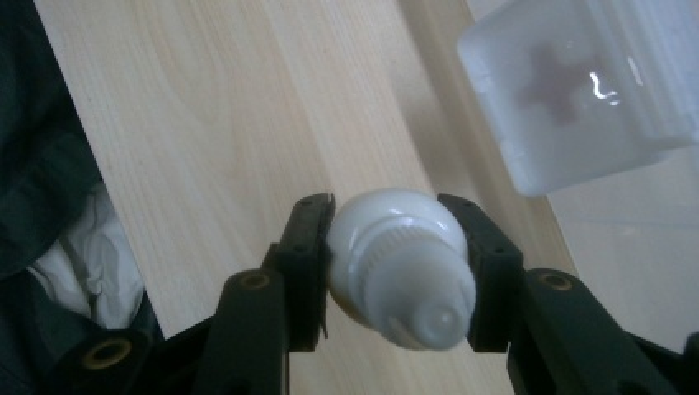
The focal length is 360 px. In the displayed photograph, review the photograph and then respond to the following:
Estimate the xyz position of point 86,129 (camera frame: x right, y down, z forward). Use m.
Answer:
(-0.136, -0.035, 0.184)

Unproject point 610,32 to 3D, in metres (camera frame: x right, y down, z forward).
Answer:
(0.077, -0.048, 0.104)

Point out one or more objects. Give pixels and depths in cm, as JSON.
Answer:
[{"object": "white bottle", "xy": [399, 269], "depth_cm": 6.6}]

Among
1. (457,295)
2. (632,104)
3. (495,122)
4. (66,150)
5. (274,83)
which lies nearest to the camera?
(457,295)

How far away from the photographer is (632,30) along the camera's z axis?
0.098m

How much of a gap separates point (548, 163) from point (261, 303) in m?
0.116

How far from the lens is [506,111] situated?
0.445 feet

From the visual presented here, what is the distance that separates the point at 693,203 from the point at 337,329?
208 millimetres

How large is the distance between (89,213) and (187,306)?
135mm

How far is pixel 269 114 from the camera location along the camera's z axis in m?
0.188

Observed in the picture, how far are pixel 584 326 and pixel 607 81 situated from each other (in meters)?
0.090

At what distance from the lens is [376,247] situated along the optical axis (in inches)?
2.86

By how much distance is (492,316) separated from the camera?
75 millimetres

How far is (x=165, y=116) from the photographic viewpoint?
0.186 meters

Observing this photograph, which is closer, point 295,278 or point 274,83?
point 295,278

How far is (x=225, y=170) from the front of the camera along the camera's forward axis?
18.7cm

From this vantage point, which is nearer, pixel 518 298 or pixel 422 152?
pixel 518 298

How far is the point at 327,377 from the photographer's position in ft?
0.622
